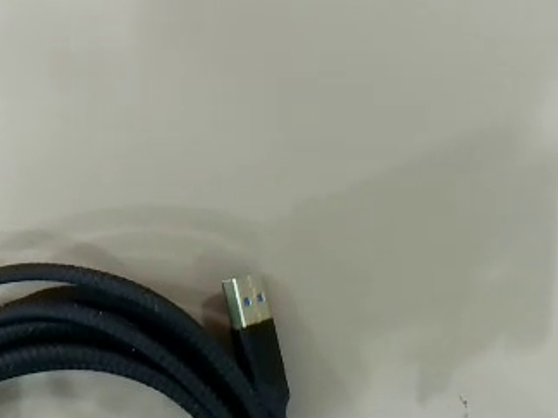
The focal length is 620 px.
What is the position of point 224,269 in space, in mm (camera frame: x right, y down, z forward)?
(-14, 15, 160)

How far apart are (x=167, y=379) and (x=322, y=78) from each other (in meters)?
0.084

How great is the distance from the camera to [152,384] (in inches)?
5.69

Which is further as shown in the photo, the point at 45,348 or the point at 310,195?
the point at 310,195

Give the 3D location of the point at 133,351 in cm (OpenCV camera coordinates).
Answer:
(-3.5, 3.4, 14.3)

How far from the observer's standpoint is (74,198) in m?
0.155

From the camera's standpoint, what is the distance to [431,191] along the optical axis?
0.163 meters

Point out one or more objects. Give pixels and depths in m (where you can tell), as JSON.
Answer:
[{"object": "metal USB-type plug", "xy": [248, 305], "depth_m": 0.152}, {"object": "black braided cable coil", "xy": [42, 356]}]

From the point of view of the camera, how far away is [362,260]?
16.3 cm

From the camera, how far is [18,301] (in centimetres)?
14.1

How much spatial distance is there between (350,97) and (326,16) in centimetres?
2.2

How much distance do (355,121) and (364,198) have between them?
0.066 feet

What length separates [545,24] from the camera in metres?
0.160

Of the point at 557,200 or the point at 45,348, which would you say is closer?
the point at 45,348

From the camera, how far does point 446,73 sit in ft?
0.524

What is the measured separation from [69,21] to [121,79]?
21mm

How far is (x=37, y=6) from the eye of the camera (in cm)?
15.0
